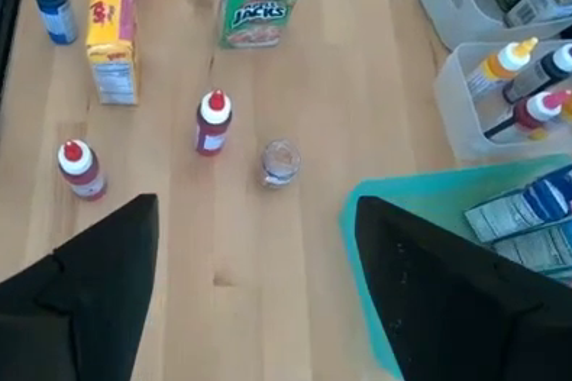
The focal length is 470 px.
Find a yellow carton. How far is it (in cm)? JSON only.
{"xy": [112, 10], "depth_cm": 43.0}
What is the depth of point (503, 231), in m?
0.469
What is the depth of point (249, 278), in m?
0.475
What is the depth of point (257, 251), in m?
0.486
